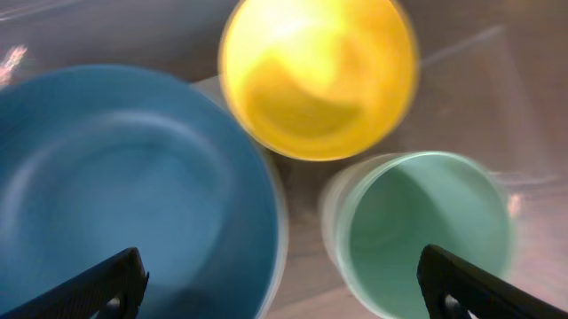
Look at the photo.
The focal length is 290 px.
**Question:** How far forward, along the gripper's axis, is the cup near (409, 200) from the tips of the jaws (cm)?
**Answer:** About 12.2 cm.

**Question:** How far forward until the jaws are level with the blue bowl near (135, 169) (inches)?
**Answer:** The blue bowl near (135, 169): 4.7 in.

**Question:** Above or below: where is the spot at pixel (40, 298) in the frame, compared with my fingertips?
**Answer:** In the frame, the spot at pixel (40, 298) is below the fingertips.

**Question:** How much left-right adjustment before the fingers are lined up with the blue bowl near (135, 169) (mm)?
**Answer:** Something like 112 mm left.

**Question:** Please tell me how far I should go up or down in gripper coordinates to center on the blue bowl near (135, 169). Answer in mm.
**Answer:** It's 29 mm down.

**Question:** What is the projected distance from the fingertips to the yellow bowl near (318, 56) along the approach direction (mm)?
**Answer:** 170 mm from the fingertips.

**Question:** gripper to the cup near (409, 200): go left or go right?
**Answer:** I'm going with right.

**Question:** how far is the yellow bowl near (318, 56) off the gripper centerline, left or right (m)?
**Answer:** About 0.026 m right.

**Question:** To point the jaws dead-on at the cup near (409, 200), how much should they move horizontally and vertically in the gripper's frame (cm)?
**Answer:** Move the gripper 10.0 cm right and 5.8 cm down.

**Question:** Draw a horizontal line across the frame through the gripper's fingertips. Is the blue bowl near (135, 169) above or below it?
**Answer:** In the frame, the blue bowl near (135, 169) is above the gripper's fingertips.

